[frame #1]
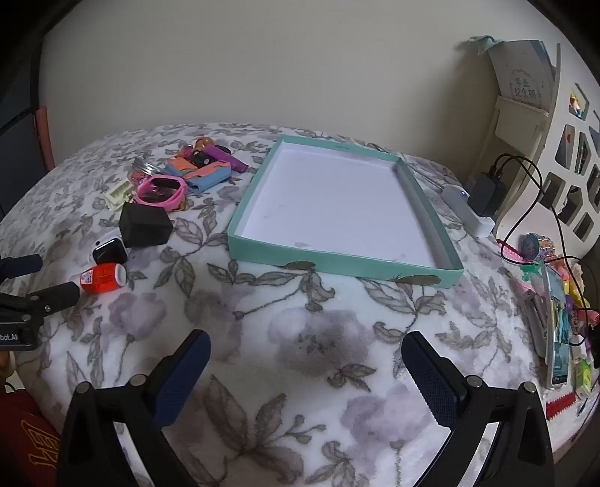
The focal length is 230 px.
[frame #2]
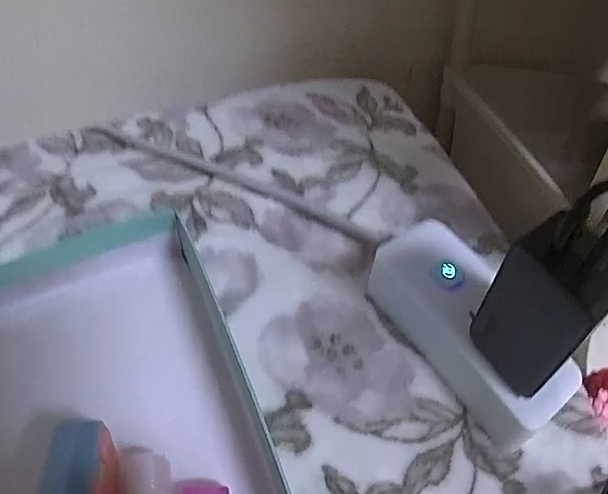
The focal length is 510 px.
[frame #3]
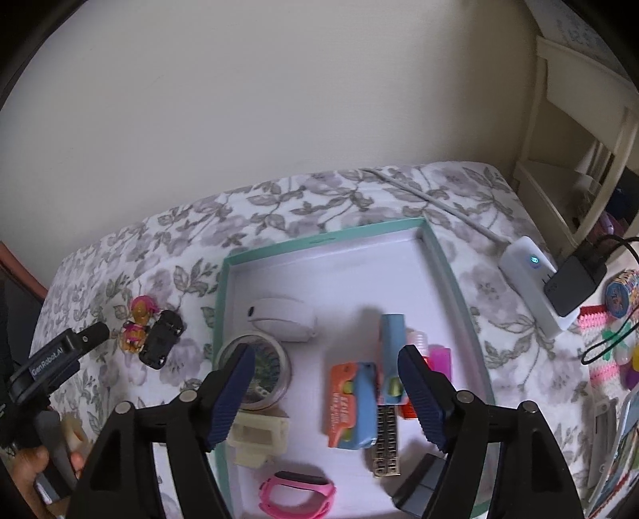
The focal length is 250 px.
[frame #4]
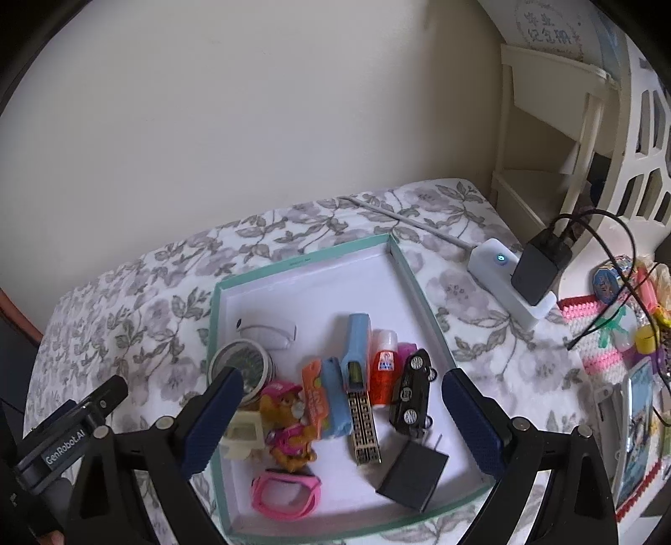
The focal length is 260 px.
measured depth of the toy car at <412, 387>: 7.2 inches
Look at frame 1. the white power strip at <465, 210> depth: 12.2 inches
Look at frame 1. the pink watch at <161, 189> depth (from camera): 9.4 inches
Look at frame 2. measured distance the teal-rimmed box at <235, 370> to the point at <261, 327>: 1.7 inches
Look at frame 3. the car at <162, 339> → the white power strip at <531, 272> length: 16.4 inches
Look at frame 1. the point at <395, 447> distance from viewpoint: 4.4 inches
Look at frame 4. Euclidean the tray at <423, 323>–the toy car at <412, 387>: 3.5 inches
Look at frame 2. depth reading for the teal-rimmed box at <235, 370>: 8.2 inches
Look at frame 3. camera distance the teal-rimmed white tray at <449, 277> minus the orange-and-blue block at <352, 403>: 1.9 inches
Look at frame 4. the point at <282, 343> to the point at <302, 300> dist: 2.4 inches
